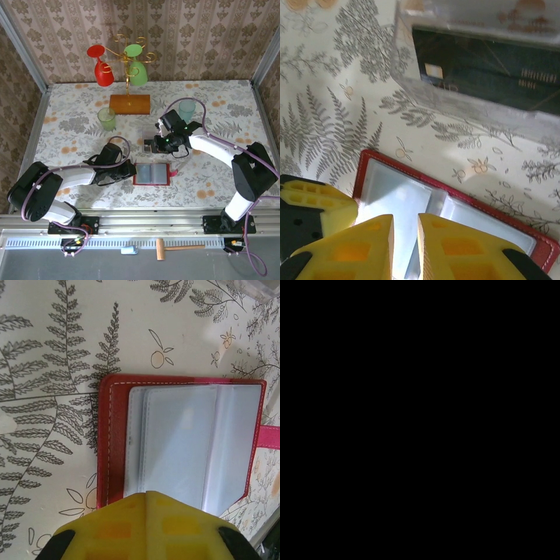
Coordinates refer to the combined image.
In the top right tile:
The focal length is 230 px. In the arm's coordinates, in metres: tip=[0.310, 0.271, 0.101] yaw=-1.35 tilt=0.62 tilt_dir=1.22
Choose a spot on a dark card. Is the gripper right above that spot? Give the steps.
Dark card: at (497, 77)
Spot straight below the gripper: (466, 172)
Offset right in the image ≈ 0.024 m
Offset up in the image ≈ 0.061 m
Image right, in the arm's axes = (cos(yaw), sin(yaw)) = (cos(-1.35), sin(-1.35)) = (0.219, -0.976)
Image up, in the arm's axes = (-sin(yaw), cos(yaw)) = (0.976, 0.219)
Move = offset right × image right + offset up × image up = 0.024 × (0.219, -0.976) + 0.061 × (0.976, 0.219) = (0.065, -0.010) m
Target = tip + move = (0.310, 0.271) + (0.065, -0.010) = (0.375, 0.261) m
Length of the move = √(0.065² + (-0.010)²) = 0.066 m
Lined up (within 0.02 m)? 0.066 ≥ 0.02, so no
